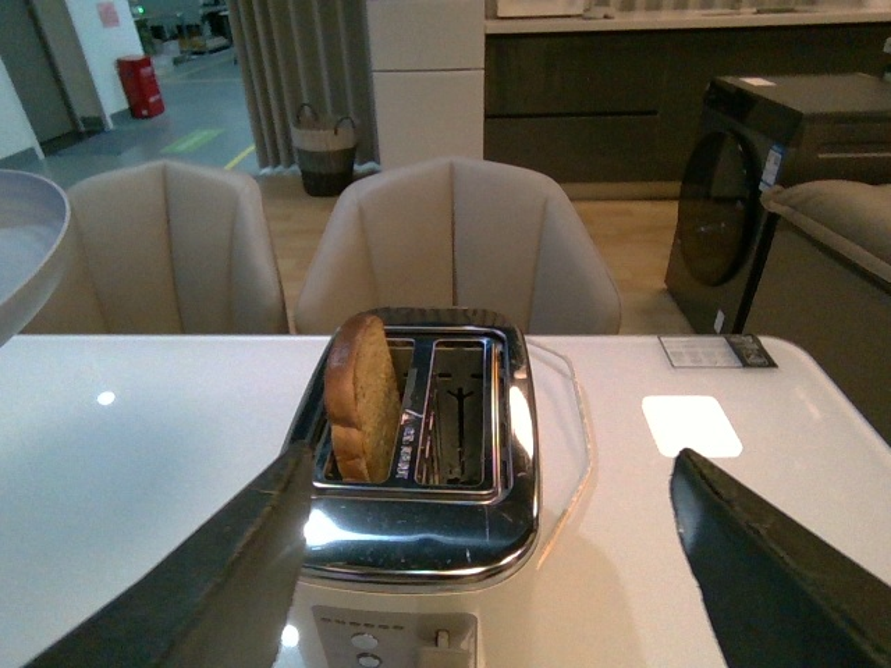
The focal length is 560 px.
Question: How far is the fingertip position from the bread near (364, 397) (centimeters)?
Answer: 24.1 cm.

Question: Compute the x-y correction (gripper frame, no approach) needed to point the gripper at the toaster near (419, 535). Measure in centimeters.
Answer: Left: 2.1 cm; down: 14.8 cm.

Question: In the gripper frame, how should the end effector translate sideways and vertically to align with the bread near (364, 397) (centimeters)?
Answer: Left: 5.8 cm; down: 12.7 cm.

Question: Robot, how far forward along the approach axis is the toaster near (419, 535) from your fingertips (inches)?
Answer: 4.3 in.

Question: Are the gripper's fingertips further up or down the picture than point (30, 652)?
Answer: Up.

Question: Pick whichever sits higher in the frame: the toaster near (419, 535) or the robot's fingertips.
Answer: The robot's fingertips.

